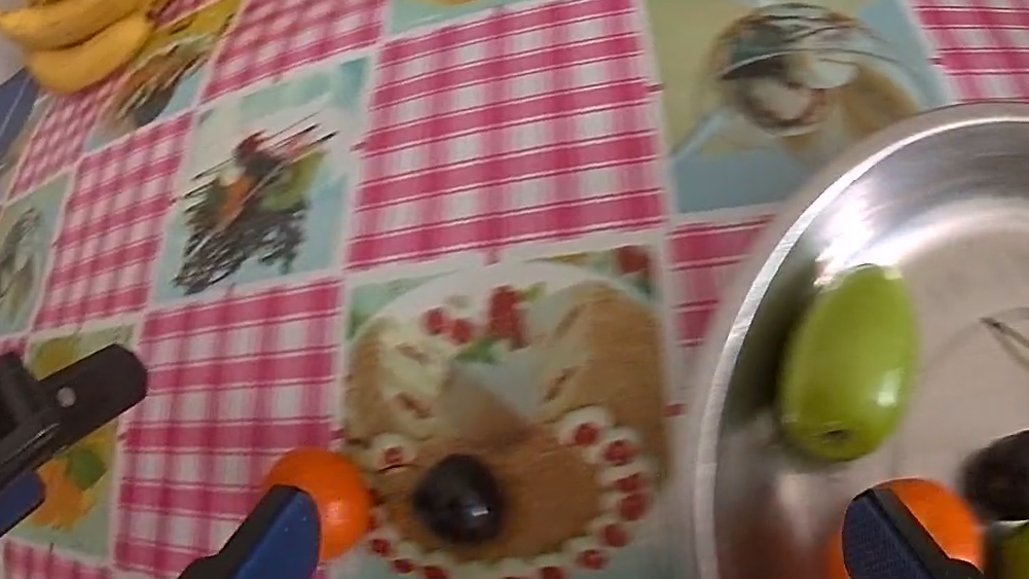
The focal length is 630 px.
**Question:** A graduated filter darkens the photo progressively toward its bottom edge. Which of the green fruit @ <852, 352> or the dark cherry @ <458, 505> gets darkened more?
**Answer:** the dark cherry

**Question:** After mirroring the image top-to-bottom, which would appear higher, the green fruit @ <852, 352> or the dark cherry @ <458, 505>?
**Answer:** the dark cherry

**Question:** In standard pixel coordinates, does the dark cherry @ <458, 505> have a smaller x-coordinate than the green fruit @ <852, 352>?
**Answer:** yes

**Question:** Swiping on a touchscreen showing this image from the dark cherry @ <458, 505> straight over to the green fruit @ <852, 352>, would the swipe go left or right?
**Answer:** right

